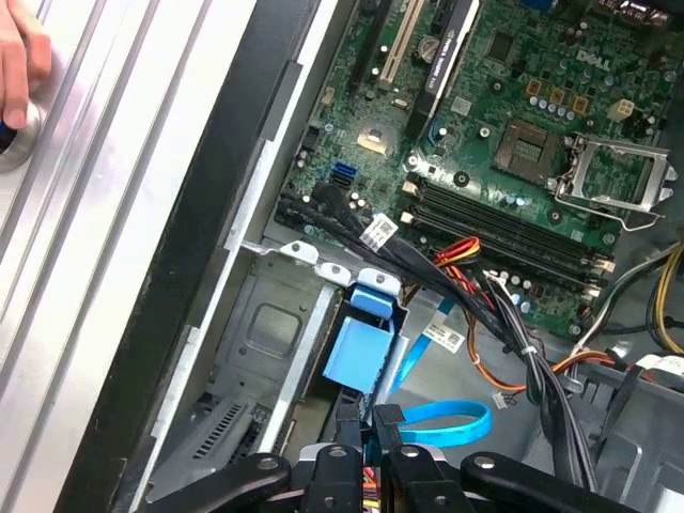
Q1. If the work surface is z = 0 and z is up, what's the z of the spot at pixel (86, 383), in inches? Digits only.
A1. 0.0

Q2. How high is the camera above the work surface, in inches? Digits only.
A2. 12.9

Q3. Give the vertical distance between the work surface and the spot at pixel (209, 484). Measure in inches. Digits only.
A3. 9.2

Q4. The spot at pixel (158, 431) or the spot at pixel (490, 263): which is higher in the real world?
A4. spot at pixel (158, 431)

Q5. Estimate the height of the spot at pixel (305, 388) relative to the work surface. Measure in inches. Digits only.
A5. 6.0

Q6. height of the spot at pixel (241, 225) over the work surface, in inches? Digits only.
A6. 6.6

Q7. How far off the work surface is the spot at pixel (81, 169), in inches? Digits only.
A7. 0.0

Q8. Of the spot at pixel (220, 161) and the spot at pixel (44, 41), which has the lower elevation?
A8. spot at pixel (44, 41)

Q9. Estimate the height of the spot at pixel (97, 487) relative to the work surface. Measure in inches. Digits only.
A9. 6.9

